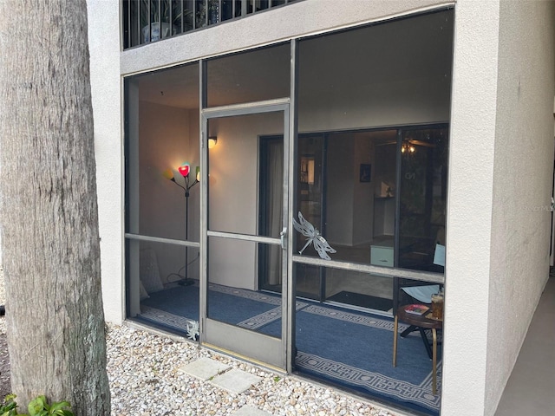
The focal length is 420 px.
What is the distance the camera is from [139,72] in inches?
162

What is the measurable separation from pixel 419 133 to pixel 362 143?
71 centimetres

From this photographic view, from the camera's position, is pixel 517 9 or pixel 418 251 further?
pixel 418 251

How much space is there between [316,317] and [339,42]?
2844 mm

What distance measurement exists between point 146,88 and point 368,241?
3327mm

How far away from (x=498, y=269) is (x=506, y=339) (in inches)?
29.9

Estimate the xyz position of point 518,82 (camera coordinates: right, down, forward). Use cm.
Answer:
(159, -83, 279)

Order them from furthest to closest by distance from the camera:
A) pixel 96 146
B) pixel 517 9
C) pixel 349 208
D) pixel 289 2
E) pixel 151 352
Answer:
pixel 349 208 → pixel 96 146 → pixel 151 352 → pixel 289 2 → pixel 517 9

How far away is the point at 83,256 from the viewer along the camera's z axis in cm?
197

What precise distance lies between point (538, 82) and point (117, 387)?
436 centimetres

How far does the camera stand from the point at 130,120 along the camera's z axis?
4316 mm

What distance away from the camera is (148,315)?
469cm

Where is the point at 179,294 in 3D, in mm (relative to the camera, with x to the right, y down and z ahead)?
(-1301, 1151, 5645)

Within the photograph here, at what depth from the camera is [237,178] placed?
583 centimetres

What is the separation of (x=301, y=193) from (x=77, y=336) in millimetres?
3618

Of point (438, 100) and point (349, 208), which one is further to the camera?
point (349, 208)

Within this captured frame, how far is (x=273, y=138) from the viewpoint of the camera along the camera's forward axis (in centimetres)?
554

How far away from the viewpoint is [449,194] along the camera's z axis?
7.76 ft

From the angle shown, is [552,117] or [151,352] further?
[552,117]

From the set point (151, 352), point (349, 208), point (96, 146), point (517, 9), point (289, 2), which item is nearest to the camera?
point (517, 9)

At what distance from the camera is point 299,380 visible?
3131 millimetres

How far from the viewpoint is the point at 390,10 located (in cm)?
259

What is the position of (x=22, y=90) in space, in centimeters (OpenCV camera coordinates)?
(-111, -51, 185)
